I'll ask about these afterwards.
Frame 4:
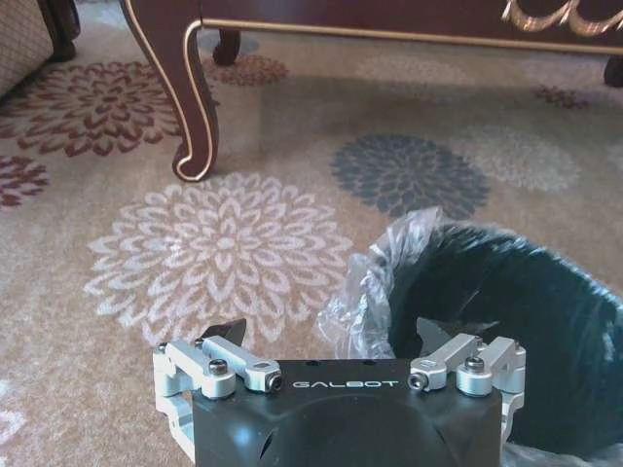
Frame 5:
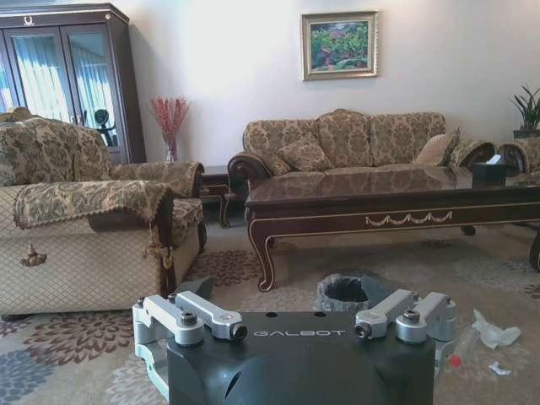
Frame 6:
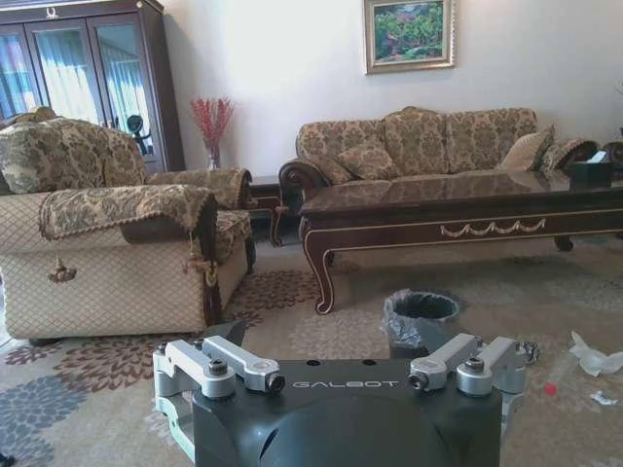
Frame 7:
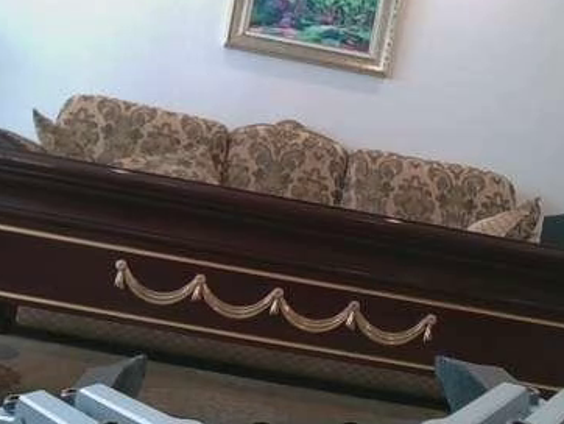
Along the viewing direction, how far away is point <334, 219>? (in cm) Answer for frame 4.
76.0 cm
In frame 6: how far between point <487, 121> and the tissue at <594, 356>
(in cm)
245.8 cm
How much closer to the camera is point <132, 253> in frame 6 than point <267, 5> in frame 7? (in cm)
141.1 cm
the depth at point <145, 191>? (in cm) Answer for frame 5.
138.1 cm
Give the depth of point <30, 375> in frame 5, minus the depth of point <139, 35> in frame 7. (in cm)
-166.9 cm
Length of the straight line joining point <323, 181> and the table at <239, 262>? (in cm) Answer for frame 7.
182.6 cm
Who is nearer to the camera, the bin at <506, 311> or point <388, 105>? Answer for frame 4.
the bin at <506, 311>
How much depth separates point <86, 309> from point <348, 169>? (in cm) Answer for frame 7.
186.4 cm
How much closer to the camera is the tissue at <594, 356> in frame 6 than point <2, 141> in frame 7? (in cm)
68.4 cm
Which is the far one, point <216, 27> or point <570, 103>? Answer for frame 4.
point <570, 103>
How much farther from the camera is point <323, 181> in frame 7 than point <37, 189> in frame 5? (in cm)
125.4 cm
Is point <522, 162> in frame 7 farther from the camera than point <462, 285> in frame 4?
yes
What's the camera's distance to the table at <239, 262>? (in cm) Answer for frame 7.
84.2 cm
